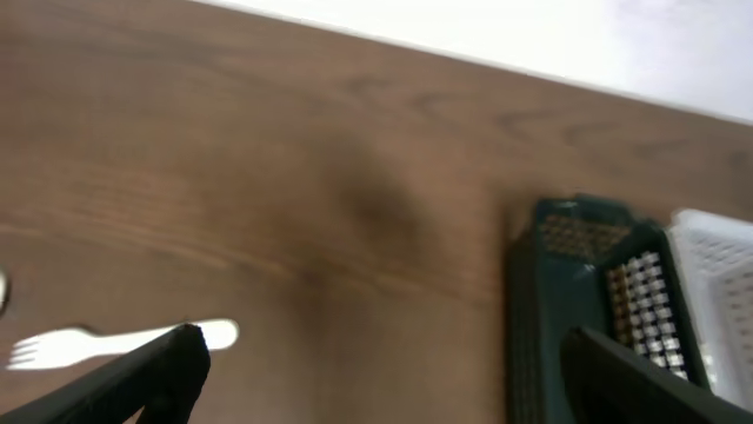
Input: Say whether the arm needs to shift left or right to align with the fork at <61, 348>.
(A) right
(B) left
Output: B
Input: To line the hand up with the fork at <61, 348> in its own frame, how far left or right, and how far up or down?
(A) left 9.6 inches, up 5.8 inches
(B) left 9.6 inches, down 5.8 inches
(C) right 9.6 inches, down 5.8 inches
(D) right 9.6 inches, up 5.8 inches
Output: B
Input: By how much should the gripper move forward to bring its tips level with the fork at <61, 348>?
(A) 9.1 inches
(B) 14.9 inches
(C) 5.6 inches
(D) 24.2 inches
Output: C
